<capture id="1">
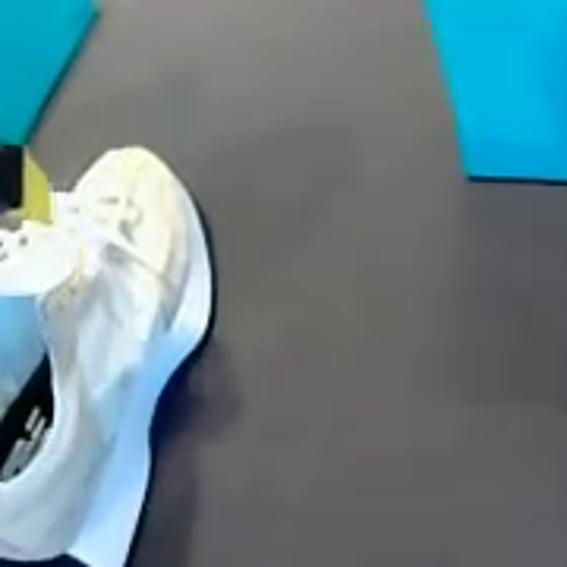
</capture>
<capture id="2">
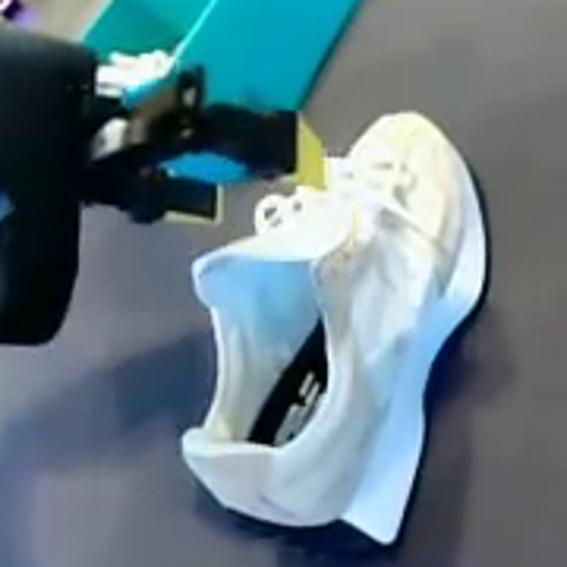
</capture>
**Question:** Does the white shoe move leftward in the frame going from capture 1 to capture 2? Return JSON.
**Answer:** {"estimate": "no"}

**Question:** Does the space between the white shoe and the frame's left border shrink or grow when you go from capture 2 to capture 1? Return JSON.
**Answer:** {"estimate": "shrink"}

